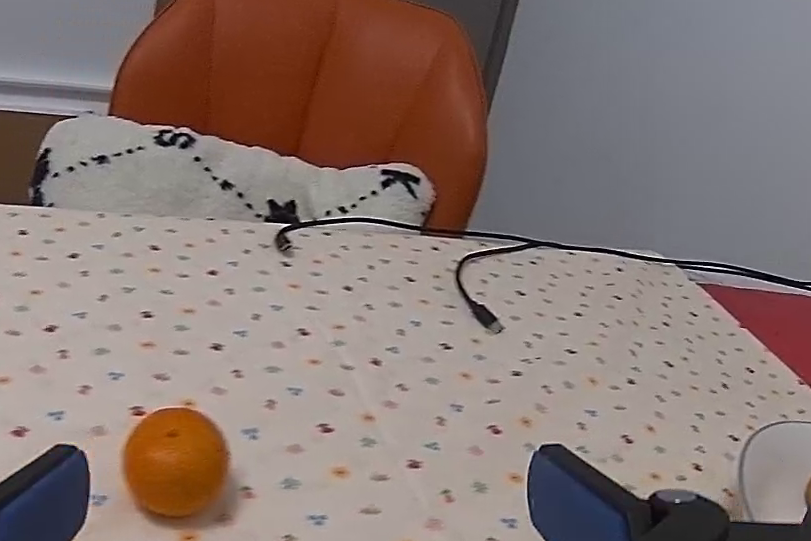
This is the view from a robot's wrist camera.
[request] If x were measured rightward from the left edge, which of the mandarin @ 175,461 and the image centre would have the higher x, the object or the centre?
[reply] the centre
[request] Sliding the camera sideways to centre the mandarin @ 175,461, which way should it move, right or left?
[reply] left
